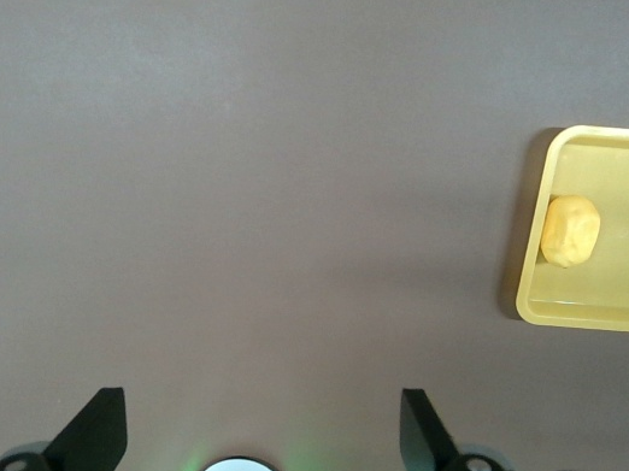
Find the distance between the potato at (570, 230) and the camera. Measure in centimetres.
58 cm

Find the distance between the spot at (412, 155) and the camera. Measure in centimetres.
60 cm

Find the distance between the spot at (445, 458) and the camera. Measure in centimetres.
11 cm

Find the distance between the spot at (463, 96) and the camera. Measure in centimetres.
58 cm

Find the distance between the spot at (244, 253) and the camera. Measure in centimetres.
63 cm

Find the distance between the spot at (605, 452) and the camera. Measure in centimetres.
70 cm

